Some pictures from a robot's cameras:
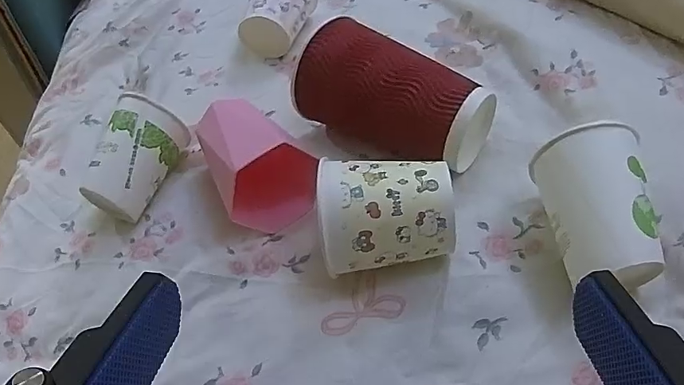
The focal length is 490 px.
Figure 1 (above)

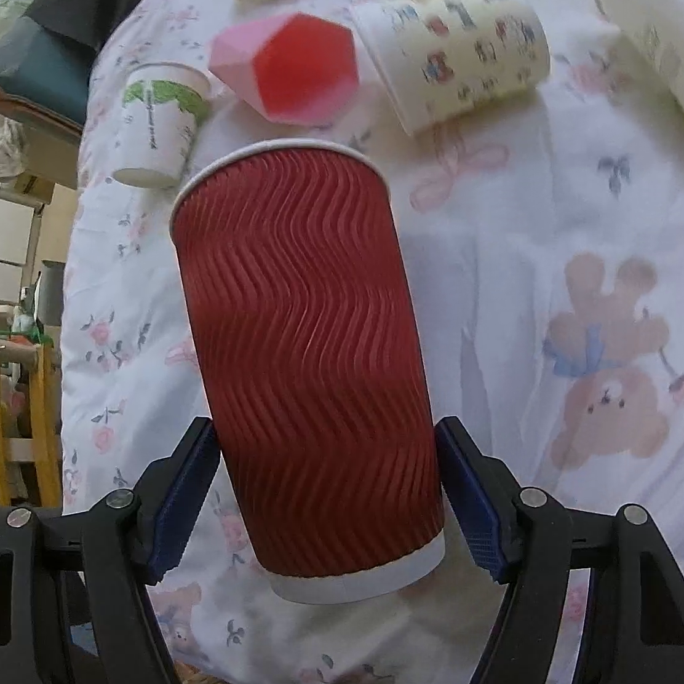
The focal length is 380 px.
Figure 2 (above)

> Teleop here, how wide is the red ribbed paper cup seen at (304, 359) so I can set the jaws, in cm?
6.4
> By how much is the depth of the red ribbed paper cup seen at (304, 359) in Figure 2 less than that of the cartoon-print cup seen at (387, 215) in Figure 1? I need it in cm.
16.0
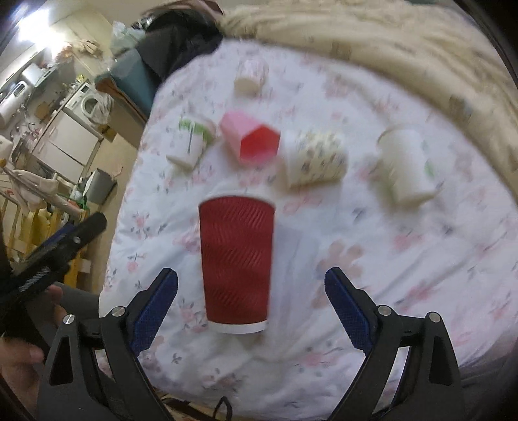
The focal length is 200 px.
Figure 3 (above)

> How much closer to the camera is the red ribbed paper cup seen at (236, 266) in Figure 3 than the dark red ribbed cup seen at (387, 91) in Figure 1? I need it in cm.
15.3
